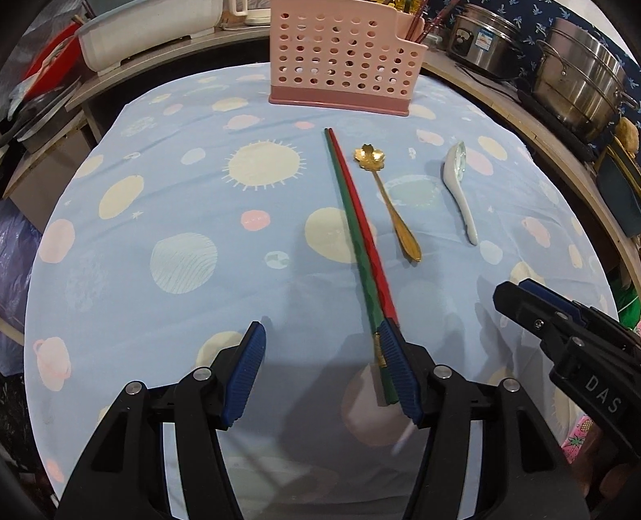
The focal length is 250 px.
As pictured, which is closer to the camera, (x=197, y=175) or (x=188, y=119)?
(x=197, y=175)

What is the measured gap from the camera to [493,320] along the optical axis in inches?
5.40

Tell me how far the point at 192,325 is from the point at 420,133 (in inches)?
11.67

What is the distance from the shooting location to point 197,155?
0.648ft

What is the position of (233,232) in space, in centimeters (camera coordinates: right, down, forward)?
(-5.7, -1.8, 15.7)

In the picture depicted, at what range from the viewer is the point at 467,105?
1.193ft

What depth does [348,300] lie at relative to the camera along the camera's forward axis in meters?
0.139

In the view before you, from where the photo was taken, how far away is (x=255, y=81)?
0.306 metres

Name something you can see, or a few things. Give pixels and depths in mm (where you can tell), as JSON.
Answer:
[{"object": "cooker", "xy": [482, 40]}, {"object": "white basin", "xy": [149, 33]}, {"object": "gold flower-bowl spoon", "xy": [388, 195], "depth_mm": 188}, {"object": "blue spotted tablecloth", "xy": [177, 207], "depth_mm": 165}, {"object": "pink perforated utensil holder", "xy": [343, 61], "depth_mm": 216}, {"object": "white ceramic spoon", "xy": [456, 188], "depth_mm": 191}]

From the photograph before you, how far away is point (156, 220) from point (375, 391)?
0.185 meters

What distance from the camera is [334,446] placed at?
0.320ft

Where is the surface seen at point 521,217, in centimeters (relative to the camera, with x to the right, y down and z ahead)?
(21.3, -4.5, 19.9)

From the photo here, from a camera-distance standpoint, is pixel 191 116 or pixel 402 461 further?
pixel 191 116

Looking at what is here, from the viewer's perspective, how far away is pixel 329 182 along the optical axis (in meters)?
0.189

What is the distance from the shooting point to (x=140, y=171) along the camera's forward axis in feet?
0.607

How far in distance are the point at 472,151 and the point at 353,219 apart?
21.8 centimetres

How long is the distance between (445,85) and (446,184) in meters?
0.442

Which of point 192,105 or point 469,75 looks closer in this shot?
point 192,105
